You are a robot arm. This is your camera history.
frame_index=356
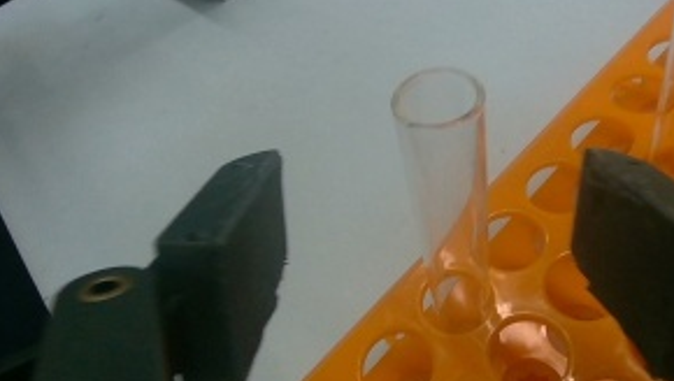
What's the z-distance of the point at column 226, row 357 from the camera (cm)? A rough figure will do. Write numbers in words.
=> Eight centimetres.
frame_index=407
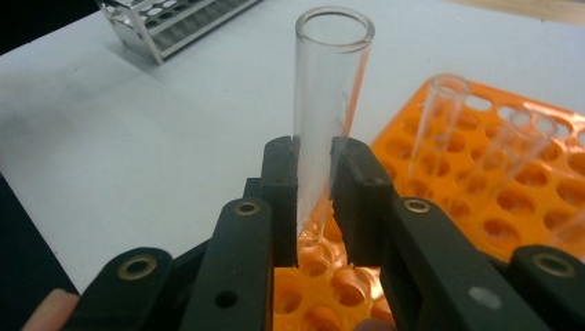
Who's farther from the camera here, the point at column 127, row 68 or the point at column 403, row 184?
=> The point at column 127, row 68.
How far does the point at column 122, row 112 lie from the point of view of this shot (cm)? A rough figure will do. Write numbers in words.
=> Thirty-three centimetres.
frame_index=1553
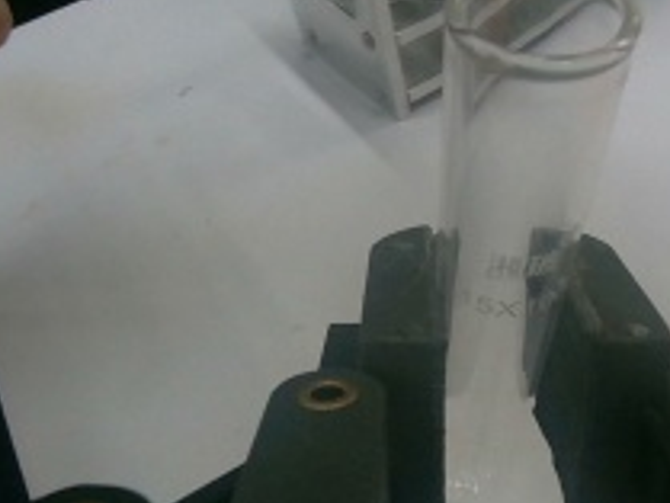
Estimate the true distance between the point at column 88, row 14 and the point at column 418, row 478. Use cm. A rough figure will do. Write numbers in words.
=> Forty-six centimetres.
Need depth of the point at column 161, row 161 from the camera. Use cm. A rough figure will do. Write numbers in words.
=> Thirty-five centimetres.
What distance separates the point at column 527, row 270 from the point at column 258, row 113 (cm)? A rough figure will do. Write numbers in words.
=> Twenty-nine centimetres.
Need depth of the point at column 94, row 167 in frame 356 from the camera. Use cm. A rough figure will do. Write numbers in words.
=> Thirty-one centimetres.
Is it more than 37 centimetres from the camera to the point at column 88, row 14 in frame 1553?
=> Yes.
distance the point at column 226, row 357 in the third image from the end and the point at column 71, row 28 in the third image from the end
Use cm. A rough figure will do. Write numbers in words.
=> Forty-six centimetres.
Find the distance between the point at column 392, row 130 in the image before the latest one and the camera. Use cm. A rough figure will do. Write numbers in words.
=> Twenty centimetres.
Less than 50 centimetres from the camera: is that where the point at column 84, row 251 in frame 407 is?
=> Yes.
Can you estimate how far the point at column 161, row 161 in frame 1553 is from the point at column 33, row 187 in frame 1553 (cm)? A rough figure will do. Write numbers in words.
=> Six centimetres.
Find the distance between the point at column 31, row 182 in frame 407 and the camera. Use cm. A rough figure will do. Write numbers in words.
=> Twenty-eight centimetres.
